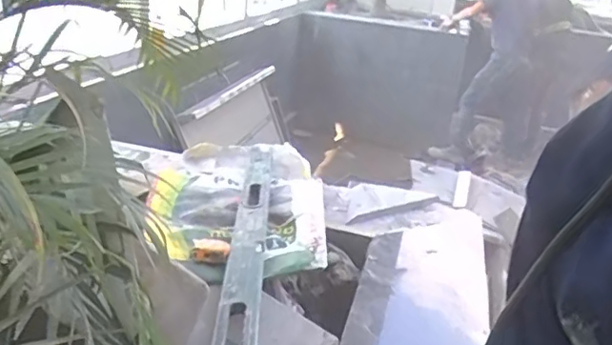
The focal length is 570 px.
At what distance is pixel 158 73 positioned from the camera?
7.538ft

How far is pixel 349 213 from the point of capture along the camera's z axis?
122.1 centimetres

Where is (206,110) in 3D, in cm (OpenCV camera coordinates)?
(-45.0, -28.2, 258.8)

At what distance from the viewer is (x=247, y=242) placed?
1.002 m

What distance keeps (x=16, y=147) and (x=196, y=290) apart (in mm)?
286

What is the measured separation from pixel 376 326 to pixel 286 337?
0.152 m

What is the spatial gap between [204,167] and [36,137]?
0.609 meters

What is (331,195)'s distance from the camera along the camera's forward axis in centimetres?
130.0

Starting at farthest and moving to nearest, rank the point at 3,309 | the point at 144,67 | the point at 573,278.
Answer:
the point at 144,67 > the point at 3,309 > the point at 573,278

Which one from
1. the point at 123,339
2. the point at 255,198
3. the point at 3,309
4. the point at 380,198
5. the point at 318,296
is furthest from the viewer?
the point at 380,198

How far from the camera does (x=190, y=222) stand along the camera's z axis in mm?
1086

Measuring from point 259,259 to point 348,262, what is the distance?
0.204 metres

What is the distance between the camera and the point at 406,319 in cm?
91.1

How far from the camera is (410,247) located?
1109mm

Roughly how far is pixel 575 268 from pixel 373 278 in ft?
2.476

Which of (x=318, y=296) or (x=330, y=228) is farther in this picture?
(x=330, y=228)

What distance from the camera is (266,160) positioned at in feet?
4.494

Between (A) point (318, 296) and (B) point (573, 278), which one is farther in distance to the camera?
(A) point (318, 296)

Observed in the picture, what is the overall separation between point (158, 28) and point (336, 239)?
1.439 meters

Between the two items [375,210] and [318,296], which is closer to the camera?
[318,296]

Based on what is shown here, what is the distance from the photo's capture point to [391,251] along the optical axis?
109.3 centimetres

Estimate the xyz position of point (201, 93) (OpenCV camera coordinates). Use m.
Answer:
(-0.471, -0.355, 2.585)

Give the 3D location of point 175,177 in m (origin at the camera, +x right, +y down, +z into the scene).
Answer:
(-0.288, 0.012, 1.265)
